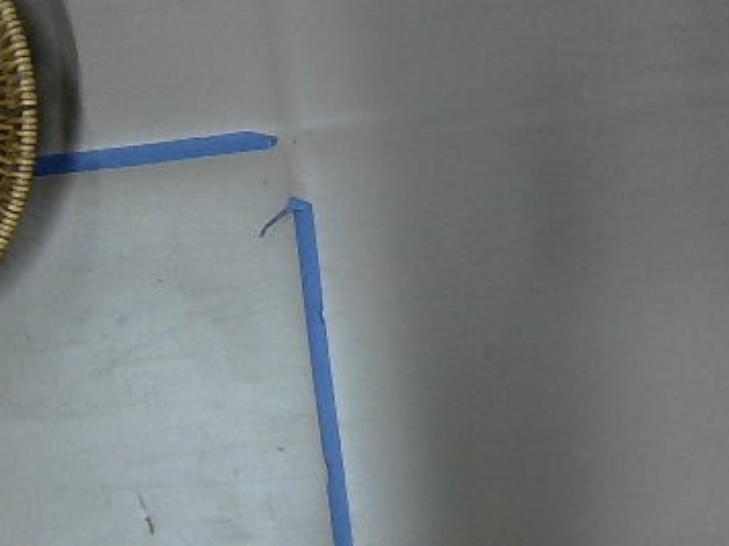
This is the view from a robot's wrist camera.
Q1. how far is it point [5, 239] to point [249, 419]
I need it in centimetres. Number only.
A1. 14.9

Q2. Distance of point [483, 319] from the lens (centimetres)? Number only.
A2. 48.9

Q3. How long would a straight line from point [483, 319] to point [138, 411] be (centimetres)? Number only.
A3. 18.5

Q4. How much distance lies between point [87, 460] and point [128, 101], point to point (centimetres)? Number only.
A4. 18.6

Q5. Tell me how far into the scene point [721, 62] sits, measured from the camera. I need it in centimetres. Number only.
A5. 47.1

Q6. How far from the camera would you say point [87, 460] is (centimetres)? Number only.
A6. 50.3

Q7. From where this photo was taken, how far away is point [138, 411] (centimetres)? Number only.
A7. 50.0

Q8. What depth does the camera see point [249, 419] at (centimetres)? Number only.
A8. 49.9

